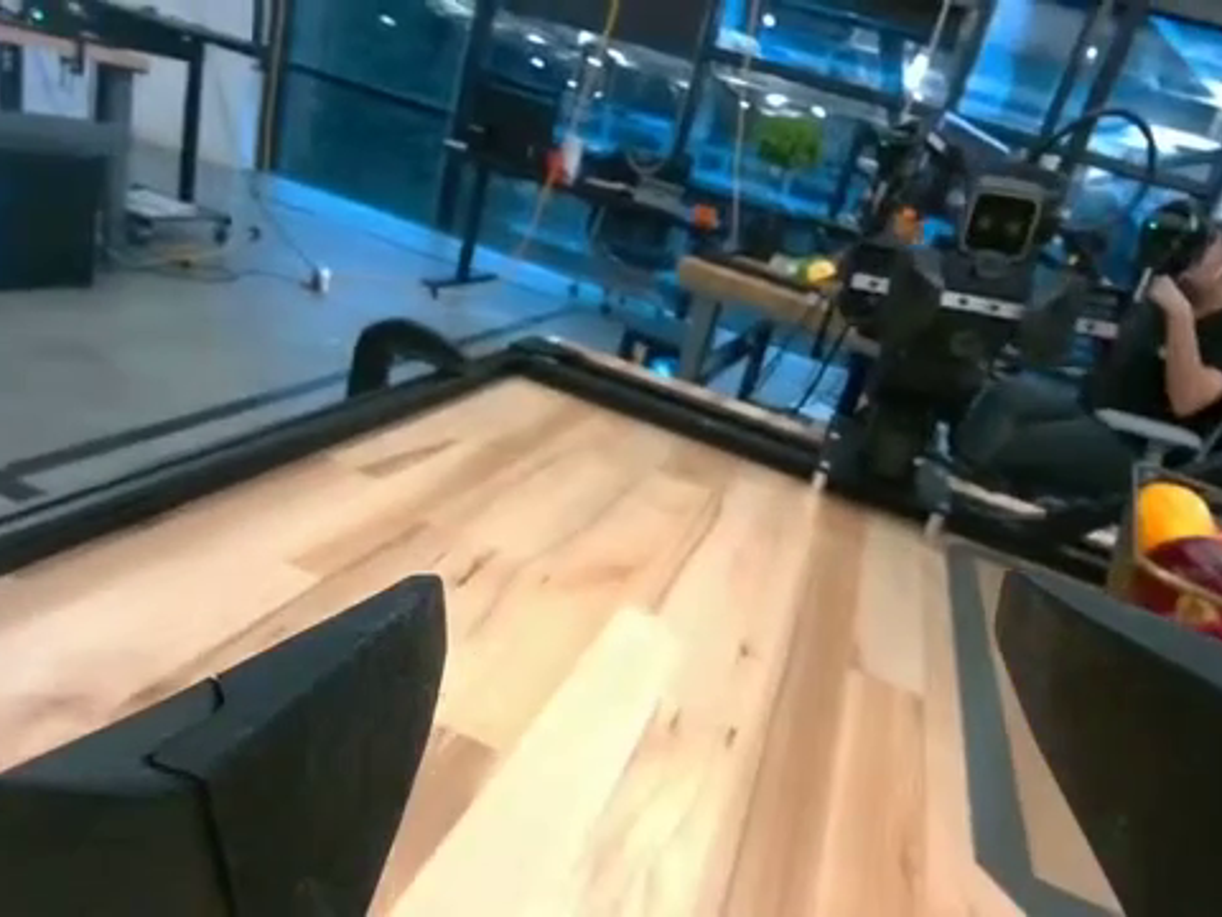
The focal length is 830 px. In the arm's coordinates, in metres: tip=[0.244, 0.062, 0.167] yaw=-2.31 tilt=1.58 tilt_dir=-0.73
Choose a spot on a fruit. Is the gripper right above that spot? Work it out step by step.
Fruit: pixel (1202, 561)
Where the gripper would land: below the image
Error right in the image ~ 0.308 m
Error up in the image ~ 0.294 m
Image right, in the arm's axes = (cos(yaw), sin(yaw)) = (cos(-2.31), sin(-2.31)) = (-0.674, -0.739)
Image up, in the arm's axes = (-sin(yaw), cos(yaw)) = (0.739, -0.674)
Move = error right * image right + error up * image up = 0.308 * (-0.674, -0.739) + 0.294 * (0.739, -0.674) = (0.010, -0.426) m
New position = tip + move = (0.244, 0.062) + (0.010, -0.426) = (0.254, -0.364) m
Length of the move = sqrt(0.010**2 + (-0.426)**2) = 0.426 m
Lined up (within 0.02 m)? 0.426 >= 0.02, so no
